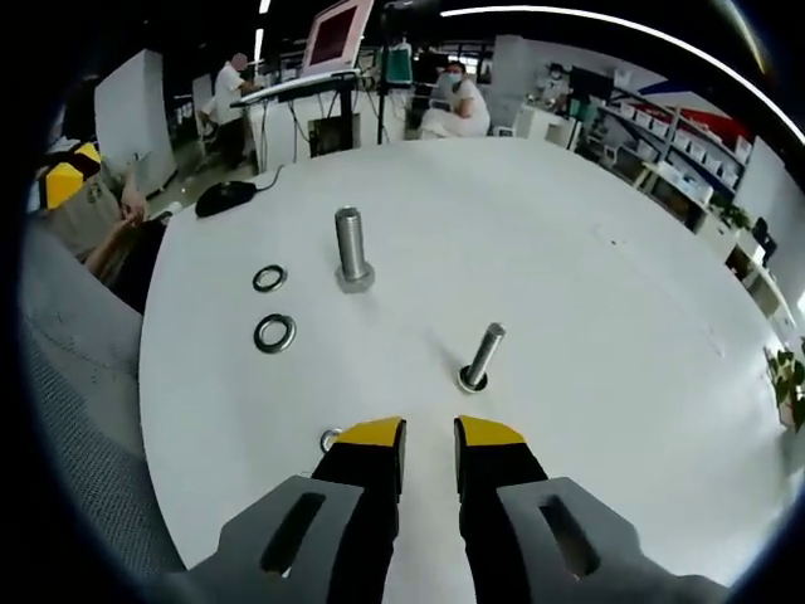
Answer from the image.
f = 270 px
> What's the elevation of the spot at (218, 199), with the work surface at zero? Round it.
Its height is 2 centimetres.
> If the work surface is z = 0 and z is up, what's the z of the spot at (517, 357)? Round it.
Its height is 0 centimetres.
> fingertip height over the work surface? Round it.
I'd estimate 3 centimetres.
